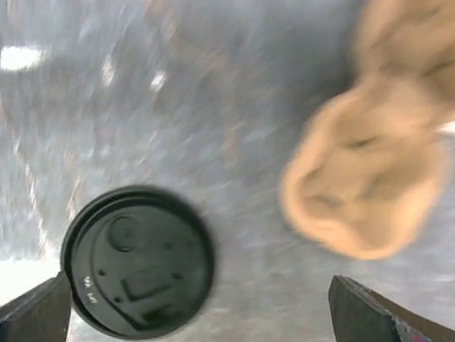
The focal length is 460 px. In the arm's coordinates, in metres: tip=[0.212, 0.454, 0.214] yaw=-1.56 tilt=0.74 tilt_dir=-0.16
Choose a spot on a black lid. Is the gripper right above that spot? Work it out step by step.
Black lid: pixel (138, 246)
Where the gripper would land: (172, 237)
Gap right in the image ≈ -0.018 m
Gap up in the image ≈ -0.005 m
Image right, in the arm's axes = (cos(yaw), sin(yaw)) = (cos(-1.56), sin(-1.56)) = (0.011, -1.000)
Image up, in the arm's axes = (-sin(yaw), cos(yaw)) = (1.000, 0.011)
Move = gap right × image right + gap up × image up = -0.018 × (0.011, -1.000) + (-0.005) × (1.000, 0.011) = (-0.005, 0.018) m
New position = tip + move = (0.212, 0.454) + (-0.005, 0.018) = (0.207, 0.472) m
Length of the move = √((-0.005)² + 0.018²) = 0.019 m
Lined up (within 0.02 m)? 0.019 < 0.02, so yes
